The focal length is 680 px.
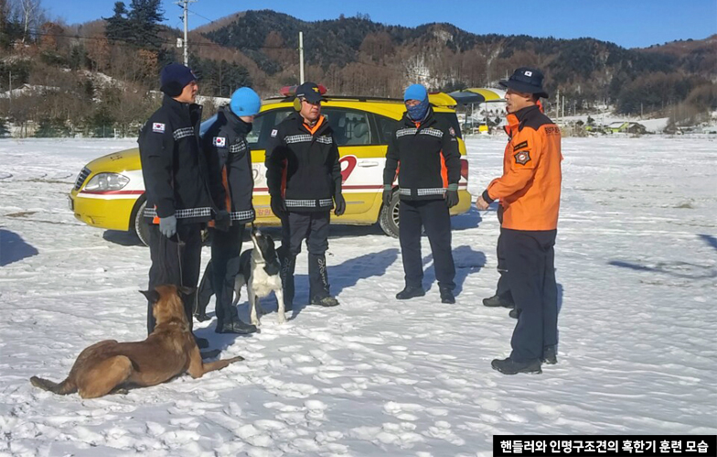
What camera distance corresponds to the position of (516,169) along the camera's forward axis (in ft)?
14.5

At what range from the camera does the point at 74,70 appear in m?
71.6

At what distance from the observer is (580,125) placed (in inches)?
2537

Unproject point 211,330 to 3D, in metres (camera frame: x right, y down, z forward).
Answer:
(-1.17, 0.81, 5.44)

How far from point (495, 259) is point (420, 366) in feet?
13.4

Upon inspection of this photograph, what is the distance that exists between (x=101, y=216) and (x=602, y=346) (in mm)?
6086

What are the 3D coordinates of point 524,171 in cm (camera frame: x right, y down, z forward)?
(106, -36, 438)

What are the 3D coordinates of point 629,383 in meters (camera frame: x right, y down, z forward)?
(1.73, 0.99, 4.36)

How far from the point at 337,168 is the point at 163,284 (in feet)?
7.50

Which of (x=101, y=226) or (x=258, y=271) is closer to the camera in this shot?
(x=258, y=271)

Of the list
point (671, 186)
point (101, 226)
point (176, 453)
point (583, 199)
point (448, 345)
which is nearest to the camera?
point (176, 453)

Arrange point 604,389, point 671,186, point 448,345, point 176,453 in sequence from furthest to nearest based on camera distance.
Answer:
point 671,186
point 448,345
point 604,389
point 176,453

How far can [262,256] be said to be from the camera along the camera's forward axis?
5.40m

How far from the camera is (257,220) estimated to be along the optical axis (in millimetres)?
8844

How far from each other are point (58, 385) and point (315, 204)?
274 cm

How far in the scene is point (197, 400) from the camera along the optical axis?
3.93m

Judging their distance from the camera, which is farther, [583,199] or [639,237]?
[583,199]

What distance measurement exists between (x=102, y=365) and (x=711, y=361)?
4.00m

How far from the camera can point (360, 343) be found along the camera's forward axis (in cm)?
512

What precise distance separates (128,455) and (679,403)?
3.06 meters

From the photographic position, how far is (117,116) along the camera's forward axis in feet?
172

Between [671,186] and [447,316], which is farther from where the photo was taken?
[671,186]

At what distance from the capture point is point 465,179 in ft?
31.4
